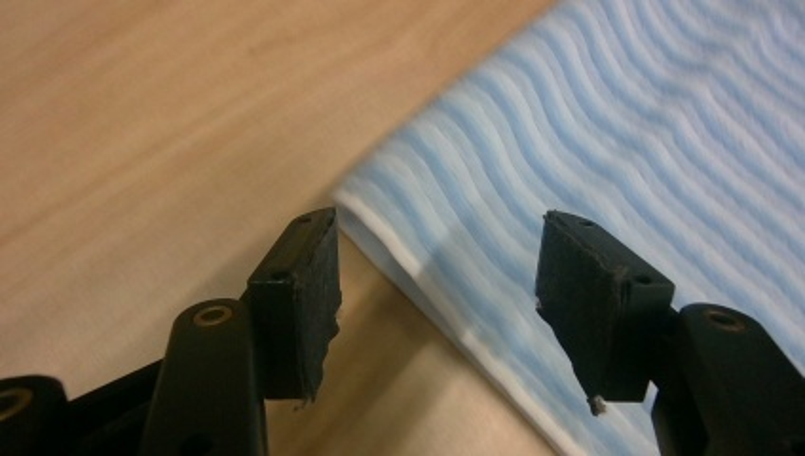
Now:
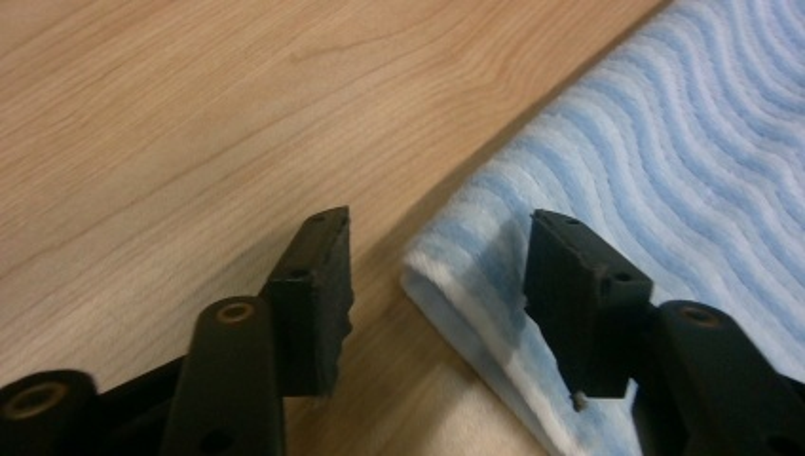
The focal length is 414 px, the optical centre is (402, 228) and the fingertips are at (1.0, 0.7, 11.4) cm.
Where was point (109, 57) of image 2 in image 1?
[100, 57]
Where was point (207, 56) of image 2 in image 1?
[180, 52]
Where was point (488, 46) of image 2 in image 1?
[420, 32]
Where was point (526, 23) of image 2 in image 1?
[454, 10]
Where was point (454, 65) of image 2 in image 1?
[390, 49]
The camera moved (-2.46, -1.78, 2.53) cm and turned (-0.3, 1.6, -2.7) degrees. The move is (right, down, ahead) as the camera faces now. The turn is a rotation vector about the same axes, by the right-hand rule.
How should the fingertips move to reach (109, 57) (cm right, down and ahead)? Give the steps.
In image 1: (100, 57)
Lens distortion: small
With the camera's turn undone = (100, 57) rotated by (0.3, -1.6, 2.7) degrees = (90, 36)
Disparity in y = 36 - 57 = -21 px
Pixels from centre = 36 - 228 = -192 px
Depth = (focal length × move down - pixels from centre × move ahead) / disparity = (414 × (-1.78) - (-192) × 2.53) / (-21) = (-736.92 - (-485.76)) / (-21) = -251.16 / (-21) = 12.0 cm
Right of the camera = (x - centre x) × depth / focal length = (109 - 402) × 12.0 / 414 = -8.5 cm
Down from the camera = (y - centre y) × depth / focal length = (57 - 228) × 12.0 / 414 = -5.0 cm
Offset = (right, down, depth) - fingertips = (-8.5, -5.0, 12.0) - (1.0, 0.7, 11.4) = (-9.5, -5.7, 0.6) cm
Between the fingers? no
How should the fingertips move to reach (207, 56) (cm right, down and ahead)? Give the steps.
In image 1: (180, 52)
Lens distortion: small
With the camera's turn undone = (180, 52) rotated by (0.3, -1.6, 2.7) degrees = (173, 36)
Disparity in x = 173 - 207 = -34 px
Pixels from centre = 173 - 402 = -229 px
Depth = (focal length × move right - pixels from centre × move ahead) / disparity = (414 × (-2.46) - (-229) × 2.53) / (-34) = (-1018.44 - (-579.37)) / (-34) = -439.07 / (-34) = 12.9 cm
Right of the camera = (x - centre x) × depth / focal length = (207 - 402) × 12.9 / 414 = -6.1 cm
Down from the camera = (y - centre y) × depth / focal length = (56 - 228) × 12.9 / 414 = -5.4 cm
Offset = (right, down, depth) - fingertips = (-6.1, -5.4, 12.9) - (1.0, 0.7, 11.4) = (-7.1, -6.1, 1.5) cm
Between the fingers? no
